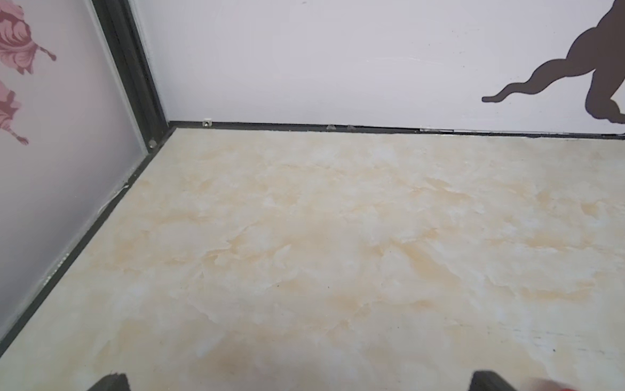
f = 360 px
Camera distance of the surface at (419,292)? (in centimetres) Roughly 28.2 centimetres
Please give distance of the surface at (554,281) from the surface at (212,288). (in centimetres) Roughly 26.9 centimetres
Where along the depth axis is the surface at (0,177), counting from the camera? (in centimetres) Roughly 30.4 centimetres
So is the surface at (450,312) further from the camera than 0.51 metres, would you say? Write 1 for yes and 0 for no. 0
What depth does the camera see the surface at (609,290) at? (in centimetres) Roughly 28.3 centimetres
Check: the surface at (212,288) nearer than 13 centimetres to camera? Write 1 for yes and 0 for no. 0
